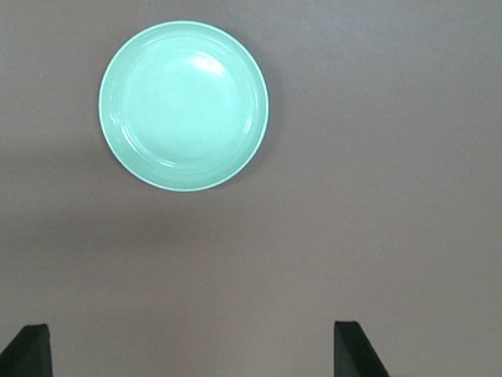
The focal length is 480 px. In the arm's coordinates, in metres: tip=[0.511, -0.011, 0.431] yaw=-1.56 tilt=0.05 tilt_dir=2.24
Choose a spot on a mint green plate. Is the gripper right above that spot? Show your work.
Mint green plate: at (184, 95)
Where the gripper would land: (226, 153)
Offset right in the image ≈ -0.050 m
Offset up in the image ≈ 0.071 m
Image right, in the arm's axes = (cos(yaw), sin(yaw)) = (cos(-1.56), sin(-1.56)) = (0.011, -1.000)
Image up, in the arm's axes = (-sin(yaw), cos(yaw)) = (1.000, 0.011)
Move = offset right · image right + offset up · image up = -0.050 · (0.011, -1.000) + 0.071 · (1.000, 0.011) = (0.070, 0.051) m
Goal = tip + move = (0.511, -0.011) + (0.070, 0.051) = (0.581, 0.040) m
Distance to move = √(0.070² + 0.051²) = 0.087 m
Lined up (within 0.02 m)? 0.087 ≥ 0.02, so no
